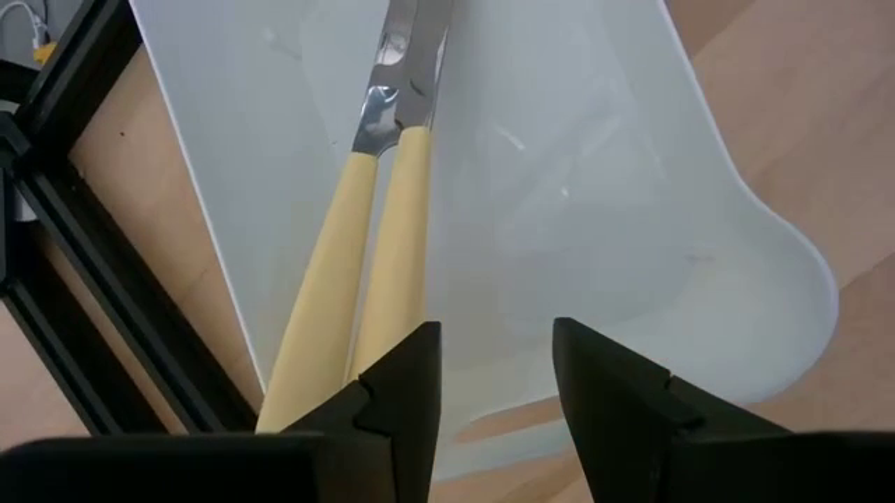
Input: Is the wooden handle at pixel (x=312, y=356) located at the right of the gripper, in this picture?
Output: No
